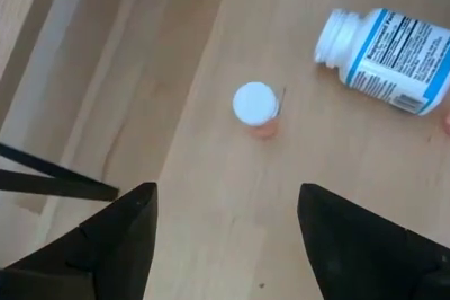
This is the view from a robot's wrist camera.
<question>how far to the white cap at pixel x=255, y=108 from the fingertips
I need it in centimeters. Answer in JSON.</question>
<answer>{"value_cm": 12.0}</answer>
